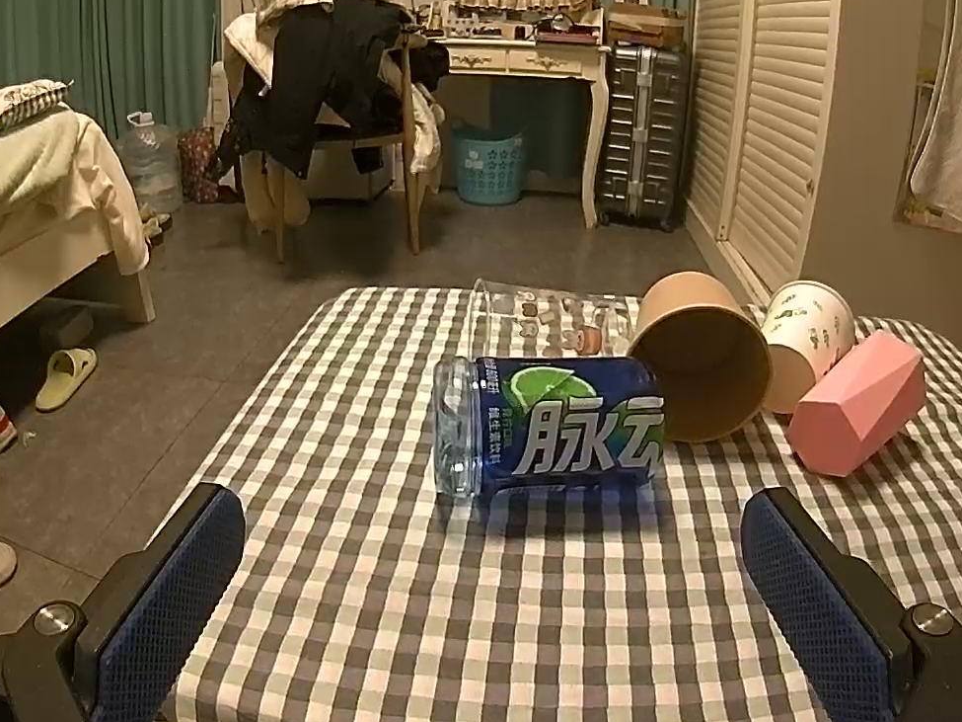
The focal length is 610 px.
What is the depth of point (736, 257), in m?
1.79
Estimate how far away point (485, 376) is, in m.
0.28
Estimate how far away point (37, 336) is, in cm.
140.2
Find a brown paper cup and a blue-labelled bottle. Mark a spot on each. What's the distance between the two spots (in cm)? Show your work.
Brown paper cup: pixel (698, 339), depth ~ 37.2 cm
Blue-labelled bottle: pixel (516, 424), depth ~ 27.5 cm
Difference across the image ~ 12.5 cm
Depth difference = 37.2 - 27.5 = 9.7 cm
Distance = sqrt(difference across the image**2 + depth difference**2) = sqrt(12.5**2 + 9.7**2) = 15.8 cm
